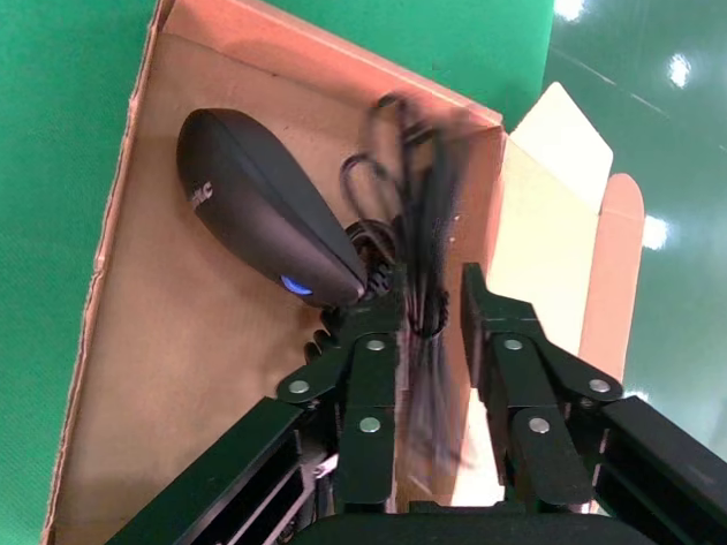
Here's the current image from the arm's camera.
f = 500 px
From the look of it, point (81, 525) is 0.224 m from the camera.
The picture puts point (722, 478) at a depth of 0.071 m.
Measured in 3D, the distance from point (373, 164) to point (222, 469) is 0.220 m.
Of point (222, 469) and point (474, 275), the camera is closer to point (222, 469).
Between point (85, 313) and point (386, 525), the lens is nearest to point (386, 525).
